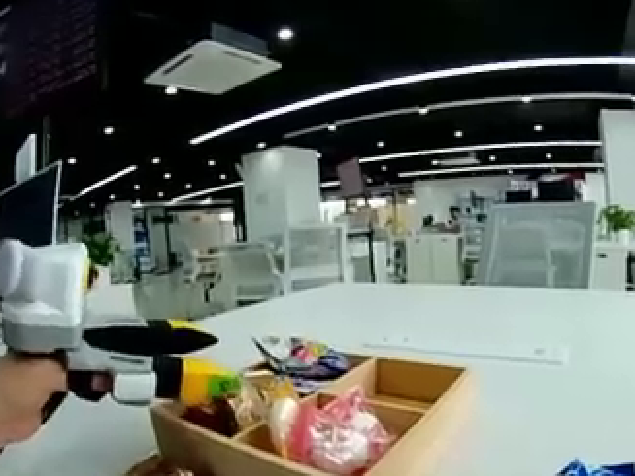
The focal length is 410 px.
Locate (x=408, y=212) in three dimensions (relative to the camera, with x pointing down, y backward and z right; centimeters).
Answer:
(-38.2, -578.6, 129.8)

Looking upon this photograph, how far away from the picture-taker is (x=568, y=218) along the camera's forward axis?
118.8cm

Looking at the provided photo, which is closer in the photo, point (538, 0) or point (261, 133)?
point (538, 0)

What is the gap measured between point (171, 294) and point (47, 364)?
5119 mm

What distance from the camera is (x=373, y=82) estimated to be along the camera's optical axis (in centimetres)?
428.0

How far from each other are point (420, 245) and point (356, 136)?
1.87 m

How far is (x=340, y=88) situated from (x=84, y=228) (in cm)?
419.8

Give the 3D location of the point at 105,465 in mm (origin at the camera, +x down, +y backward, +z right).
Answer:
(185, -280, -191)

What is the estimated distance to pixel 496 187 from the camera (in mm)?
5527

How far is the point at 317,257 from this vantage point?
307.7cm

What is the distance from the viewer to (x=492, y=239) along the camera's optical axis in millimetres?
1395

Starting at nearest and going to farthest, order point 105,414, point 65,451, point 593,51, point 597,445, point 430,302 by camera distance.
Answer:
point 597,445, point 65,451, point 105,414, point 430,302, point 593,51

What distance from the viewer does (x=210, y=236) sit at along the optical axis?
5.62 metres

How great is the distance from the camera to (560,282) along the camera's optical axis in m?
1.15

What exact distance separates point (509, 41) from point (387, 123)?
250.9 centimetres

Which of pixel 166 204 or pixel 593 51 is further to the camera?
pixel 166 204

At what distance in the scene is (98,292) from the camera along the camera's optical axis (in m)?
1.88

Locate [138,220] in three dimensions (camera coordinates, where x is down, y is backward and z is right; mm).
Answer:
(-337, -5602, -2607)

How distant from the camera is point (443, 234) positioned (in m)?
5.48

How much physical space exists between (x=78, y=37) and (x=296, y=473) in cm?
90.2

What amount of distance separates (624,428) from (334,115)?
5.53 meters

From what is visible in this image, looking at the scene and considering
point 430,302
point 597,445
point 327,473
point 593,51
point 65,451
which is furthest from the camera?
point 593,51

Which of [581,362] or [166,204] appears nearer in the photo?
[581,362]
